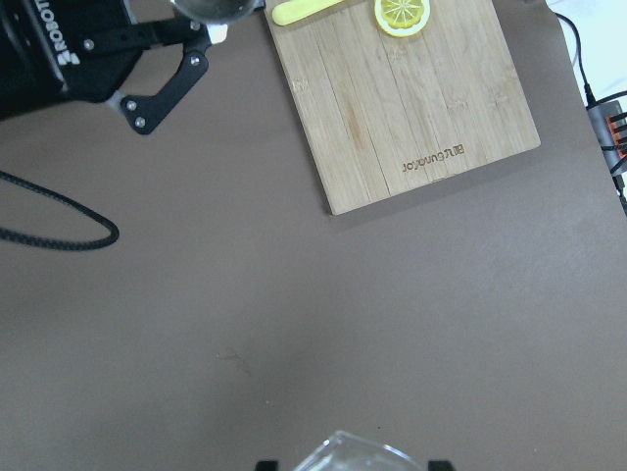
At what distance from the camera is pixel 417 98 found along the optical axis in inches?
19.21

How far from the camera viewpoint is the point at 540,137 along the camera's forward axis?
50.7 centimetres

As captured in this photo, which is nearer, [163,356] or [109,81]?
[109,81]

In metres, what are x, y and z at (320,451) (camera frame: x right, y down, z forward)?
(0.007, 0.237, 0.492)

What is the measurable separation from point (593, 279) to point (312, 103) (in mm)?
368

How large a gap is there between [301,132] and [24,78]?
305mm

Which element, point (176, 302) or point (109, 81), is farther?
point (176, 302)

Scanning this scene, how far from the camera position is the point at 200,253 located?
1.619 ft

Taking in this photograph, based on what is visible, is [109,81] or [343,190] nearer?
[109,81]

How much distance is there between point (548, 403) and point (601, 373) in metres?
0.069

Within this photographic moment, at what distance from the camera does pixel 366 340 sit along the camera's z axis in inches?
19.58

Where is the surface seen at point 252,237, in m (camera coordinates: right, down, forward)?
(-0.068, 0.004, 0.496)

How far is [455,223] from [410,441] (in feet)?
0.801

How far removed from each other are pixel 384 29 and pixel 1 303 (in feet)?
1.652

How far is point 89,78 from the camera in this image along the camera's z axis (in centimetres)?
24.0

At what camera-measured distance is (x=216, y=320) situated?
49.2 cm

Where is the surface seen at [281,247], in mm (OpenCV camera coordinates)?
(-36, 15, 496)

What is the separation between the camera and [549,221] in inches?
19.93

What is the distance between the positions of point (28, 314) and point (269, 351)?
26.2 cm

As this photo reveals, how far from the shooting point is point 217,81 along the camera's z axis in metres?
0.498

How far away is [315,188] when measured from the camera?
0.499 m
